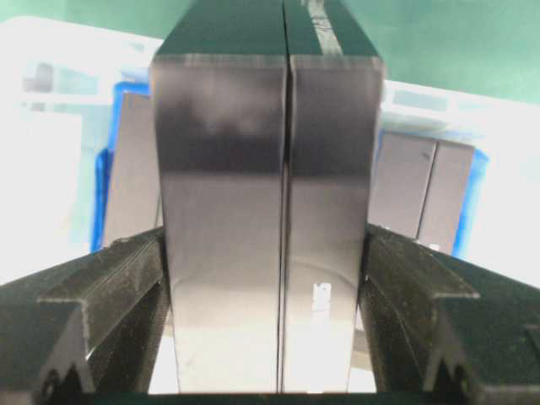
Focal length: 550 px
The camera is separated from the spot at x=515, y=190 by 16 inches.
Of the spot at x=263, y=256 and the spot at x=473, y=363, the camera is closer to the spot at x=473, y=363.
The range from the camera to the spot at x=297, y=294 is 6 inches.
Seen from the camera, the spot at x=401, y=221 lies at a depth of 12 inches.
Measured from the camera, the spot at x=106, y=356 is 5 inches away.
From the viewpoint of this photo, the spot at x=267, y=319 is 6 inches away.
